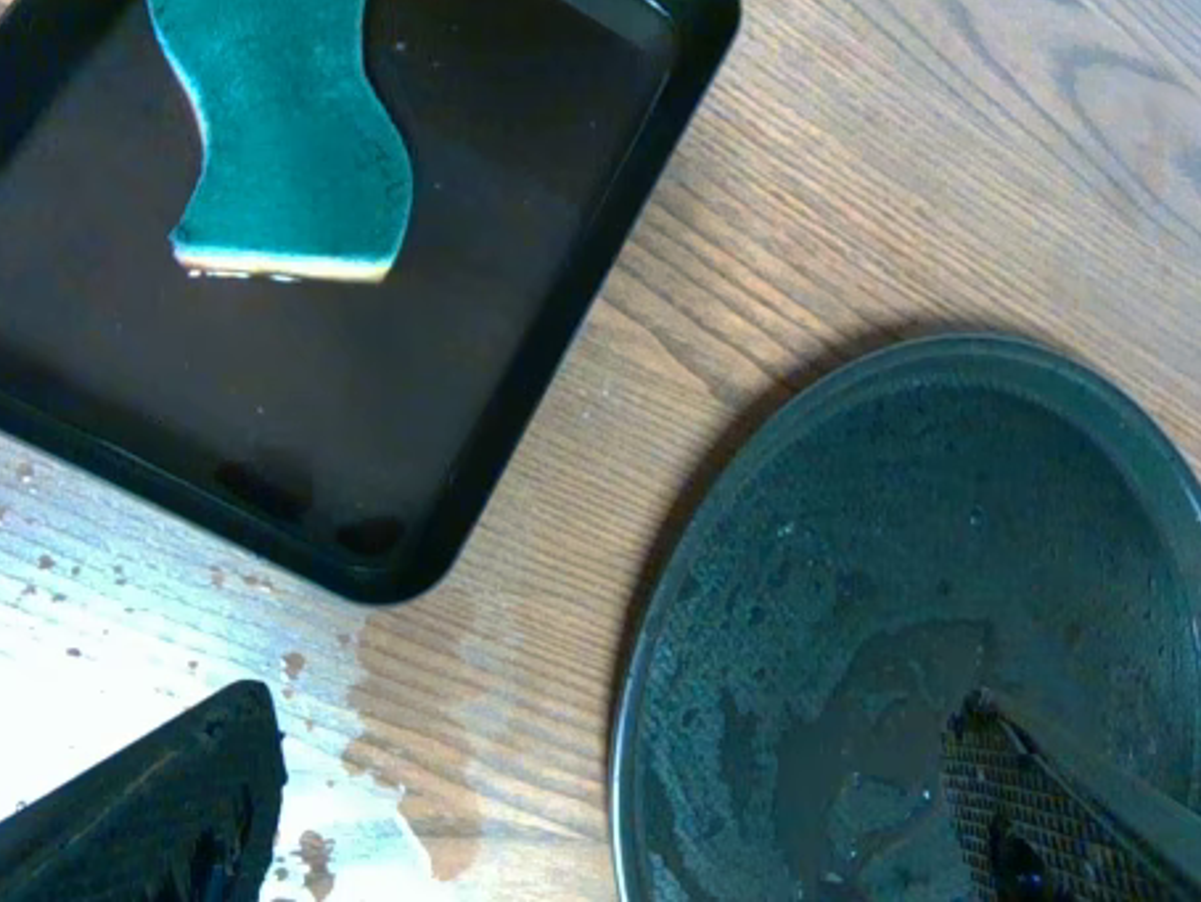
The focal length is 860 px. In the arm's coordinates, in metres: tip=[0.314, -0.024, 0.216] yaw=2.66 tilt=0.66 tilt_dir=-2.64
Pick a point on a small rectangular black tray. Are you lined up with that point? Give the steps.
Small rectangular black tray: at (305, 411)
Where the gripper would land, going straight down: (361, 568)
Error right in the image ~ -0.020 m
Error up in the image ~ 0.054 m
Image right, in the arm's axes = (cos(yaw), sin(yaw)) = (cos(2.66), sin(2.66)) = (-0.886, 0.463)
Image up, in the arm's axes = (-sin(yaw), cos(yaw)) = (-0.463, -0.886)
Move = error right * image right + error up * image up = -0.020 * (-0.886, 0.463) + 0.054 * (-0.463, -0.886) = (-0.007, -0.057) m
Goal = tip + move = (0.314, -0.024) + (-0.007, -0.057) = (0.307, -0.081) m
Length of the move = sqrt((-0.007)**2 + (-0.057)**2) = 0.057 m
Lined up (within 0.02 m)? 0.057 >= 0.02, so no
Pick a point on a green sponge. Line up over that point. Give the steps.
Green sponge: at (300, 205)
Where the gripper would land, going straight down: (361, 568)
Error right in the image ~ -0.026 m
Error up in the image ~ 0.116 m
Image right, in the arm's axes = (cos(yaw), sin(yaw)) = (cos(2.66), sin(2.66)) = (-0.886, 0.463)
Image up, in the arm's axes = (-sin(yaw), cos(yaw)) = (-0.463, -0.886)
Move = error right * image right + error up * image up = -0.026 * (-0.886, 0.463) + 0.116 * (-0.463, -0.886) = (-0.031, -0.115) m
Goal = tip + move = (0.314, -0.024) + (-0.031, -0.115) = (0.283, -0.139) m
Length of the move = sqrt((-0.031)**2 + (-0.115)**2) = 0.119 m
Lined up to begin with (within 0.02 m)? 0.119 >= 0.02, so no
